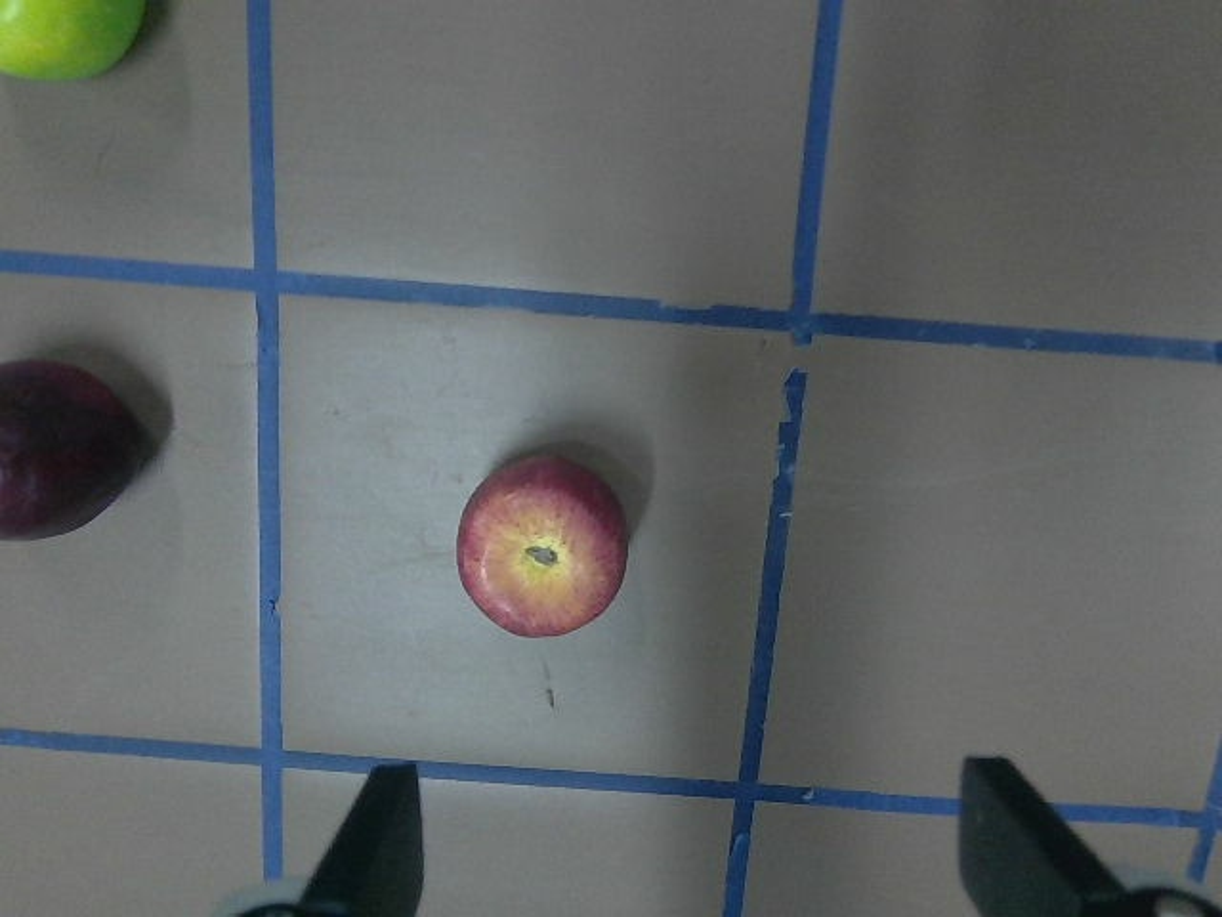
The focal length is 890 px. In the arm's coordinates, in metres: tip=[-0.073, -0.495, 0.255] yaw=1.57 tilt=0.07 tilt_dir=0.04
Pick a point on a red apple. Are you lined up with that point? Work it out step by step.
Red apple: pixel (69, 438)
Going straight down, the gripper lands at: (644, 480)
Error right in the image ≈ -0.237 m
Error up in the image ≈ 0.033 m
Image right, in the arm's axes = (cos(yaw), sin(yaw)) = (cos(1.57), sin(1.57)) = (0.001, 1.000)
Image up, in the arm's axes = (-sin(yaw), cos(yaw)) = (-1.000, 0.001)
Move = error right · image right + error up · image up = -0.237 · (0.001, 1.000) + 0.033 · (-1.000, 0.001) = (-0.033, -0.237) m
Goal = tip + move = (-0.073, -0.495) + (-0.033, -0.237) = (-0.106, -0.732) m
Distance to move = √((-0.033)² + (-0.237)²) = 0.239 m
Lined up (within 0.02 m)? 0.239 ≥ 0.02, so no
